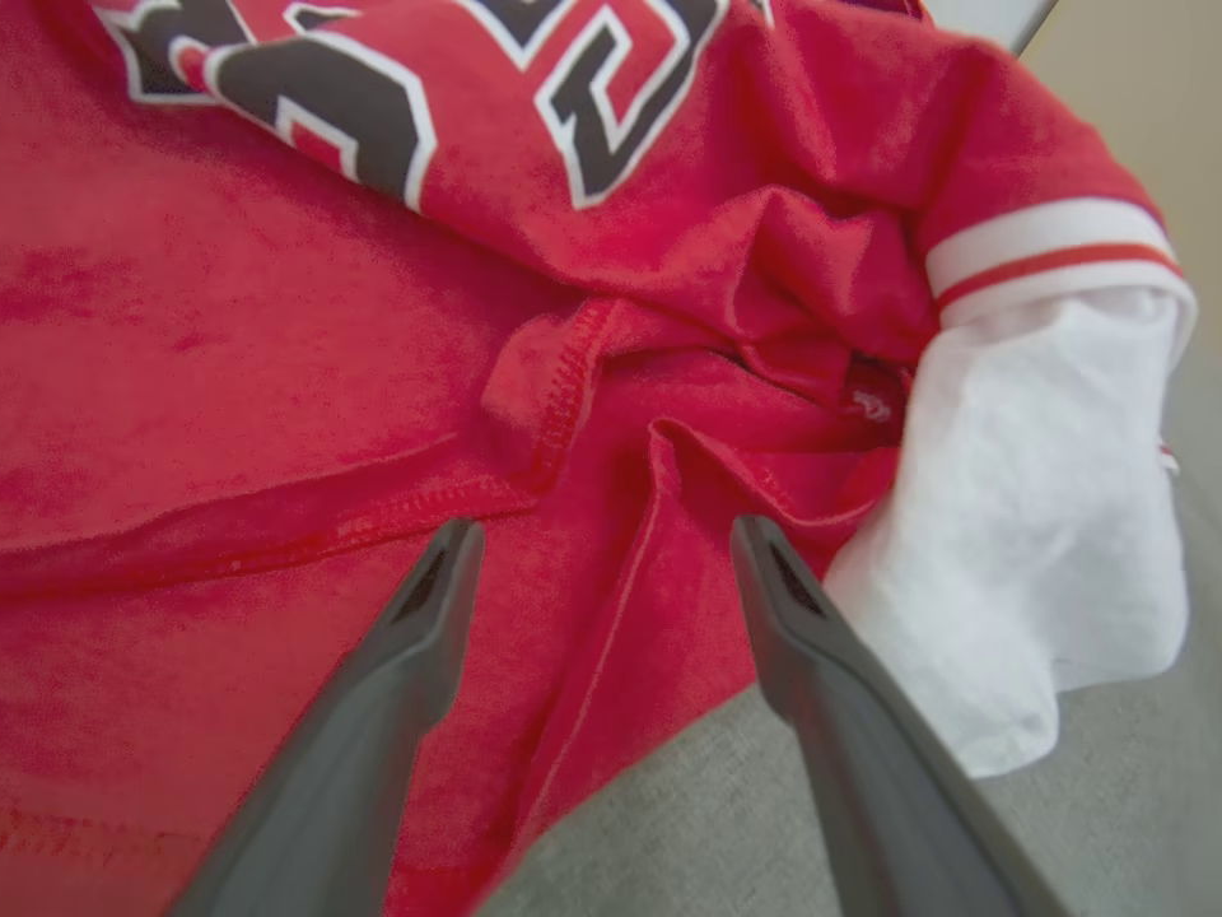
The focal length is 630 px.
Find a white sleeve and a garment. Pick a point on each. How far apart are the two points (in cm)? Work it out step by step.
White sleeve: at (1038, 510), depth: about 10.4 cm
Garment: at (94, 355), depth: about 10.5 cm
Gap across the image: about 16.4 cm
Depth gap = 10.5 - 10.4 = 0.1 cm
Distance = sqrt(gap across the image^2 + depth gap^2) = sqrt(16.4^2 + 0.1^2) = 16.4 cm
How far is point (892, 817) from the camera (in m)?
0.061
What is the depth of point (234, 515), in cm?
10.5
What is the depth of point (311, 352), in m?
0.119
